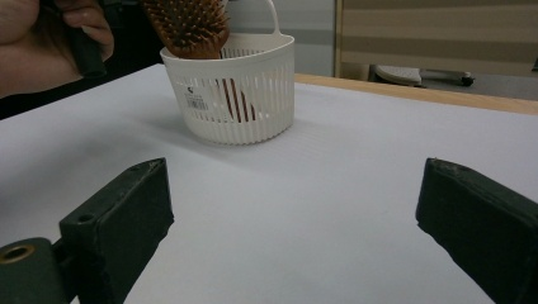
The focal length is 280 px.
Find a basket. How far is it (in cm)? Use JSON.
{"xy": [248, 100], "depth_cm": 28.8}
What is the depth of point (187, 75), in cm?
28.0
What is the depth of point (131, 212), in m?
0.070
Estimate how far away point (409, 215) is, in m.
0.212
